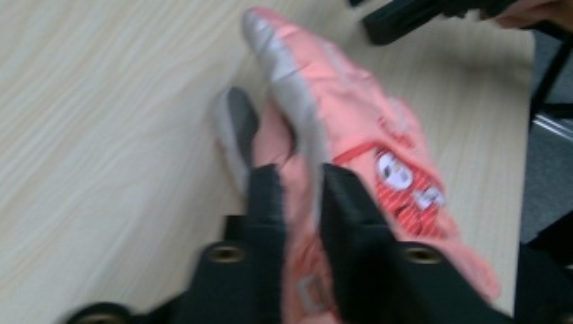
| camera range to the spot at pixel (301, 281) | 12 cm |
| depth reading for the spot at pixel (335, 204) | 9 cm |
| distance from camera to the spot at pixel (121, 199) | 21 cm |
| farther target (the spot at pixel (454, 57), the spot at pixel (92, 183)) | the spot at pixel (454, 57) |
